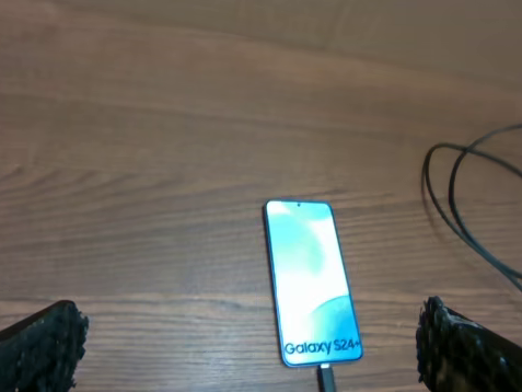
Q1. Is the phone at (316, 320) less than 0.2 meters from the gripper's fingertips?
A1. No

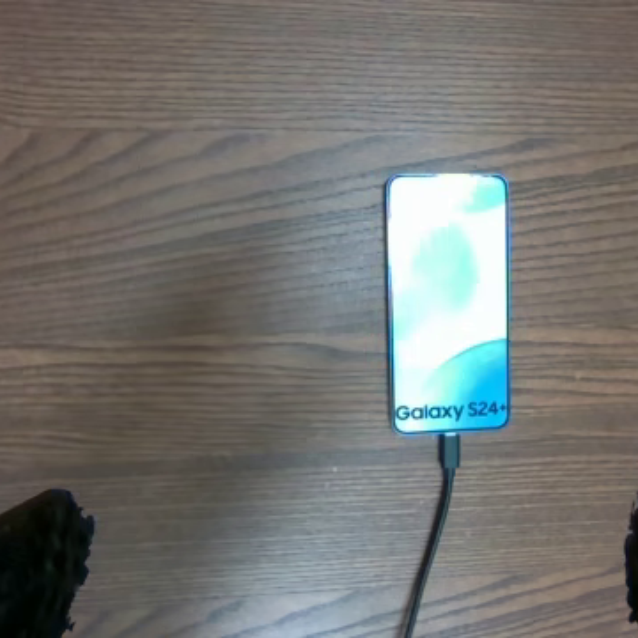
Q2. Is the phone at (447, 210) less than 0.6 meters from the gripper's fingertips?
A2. Yes

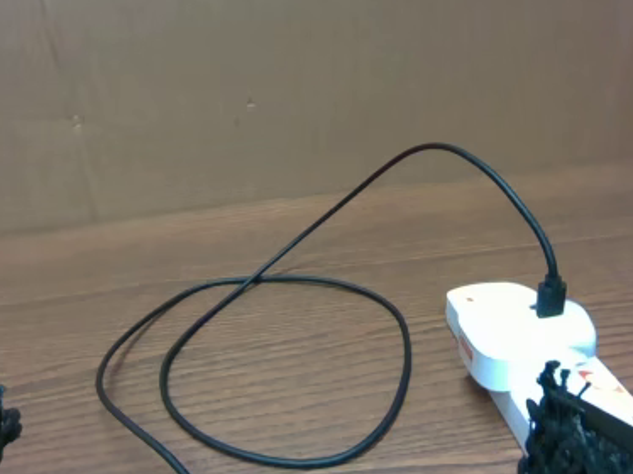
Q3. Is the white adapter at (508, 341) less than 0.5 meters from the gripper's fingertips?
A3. Yes

